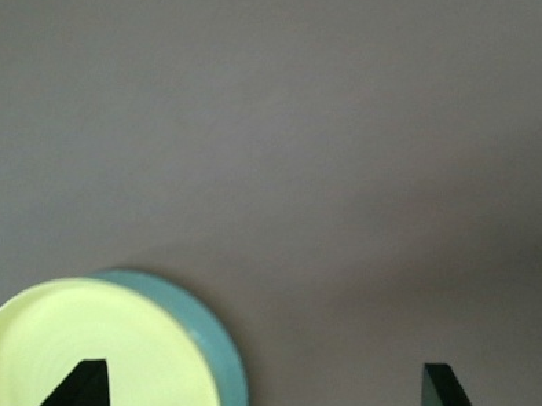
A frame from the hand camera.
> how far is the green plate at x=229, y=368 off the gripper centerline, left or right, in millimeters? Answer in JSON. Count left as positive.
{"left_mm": 40}
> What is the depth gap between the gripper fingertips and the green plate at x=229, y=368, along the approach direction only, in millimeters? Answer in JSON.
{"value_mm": 182}
